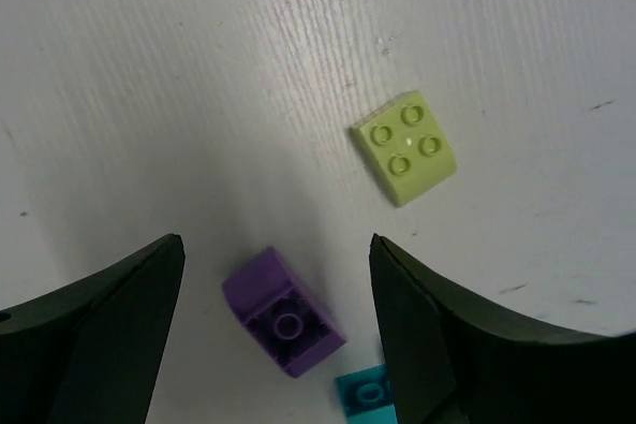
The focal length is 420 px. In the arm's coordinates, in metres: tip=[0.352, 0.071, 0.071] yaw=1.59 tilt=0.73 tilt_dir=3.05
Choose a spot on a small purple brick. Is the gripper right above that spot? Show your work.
Small purple brick: at (272, 304)
Going straight down, the gripper lands at: (268, 212)
Offset right in the image ≈ 0.001 m
Offset up in the image ≈ -0.040 m
Image right, in the arm's axes = (cos(yaw), sin(yaw)) = (cos(1.59), sin(1.59)) = (-0.019, 1.000)
Image up, in the arm's axes = (-sin(yaw), cos(yaw)) = (-1.000, -0.019)
Move = offset right * image right + offset up * image up = 0.001 * (-0.019, 1.000) + (-0.040) * (-1.000, -0.019) = (0.040, 0.002) m
Goal = tip + move = (0.352, 0.071) + (0.040, 0.002) = (0.392, 0.073) m
Distance to move = sqrt(0.040^2 + 0.002^2) = 0.040 m
Lined up (within 0.02 m)? 0.040 >= 0.02, so no
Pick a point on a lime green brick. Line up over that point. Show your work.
Lime green brick: at (401, 139)
Going straight down, the gripper lands at: (268, 212)
Offset right in the image ≈ 0.058 m
Offset up in the image ≈ 0.037 m
Image right, in the arm's axes = (cos(yaw), sin(yaw)) = (cos(1.59), sin(1.59)) = (-0.019, 1.000)
Image up, in the arm's axes = (-sin(yaw), cos(yaw)) = (-1.000, -0.019)
Move = offset right * image right + offset up * image up = 0.058 * (-0.019, 1.000) + 0.037 * (-1.000, -0.019) = (-0.038, 0.057) m
Goal = tip + move = (0.352, 0.071) + (-0.038, 0.057) = (0.314, 0.128) m
Distance to move = sqrt((-0.038)^2 + 0.057^2) = 0.069 m
Lined up before the move (within 0.02 m)? 0.069 >= 0.02, so no
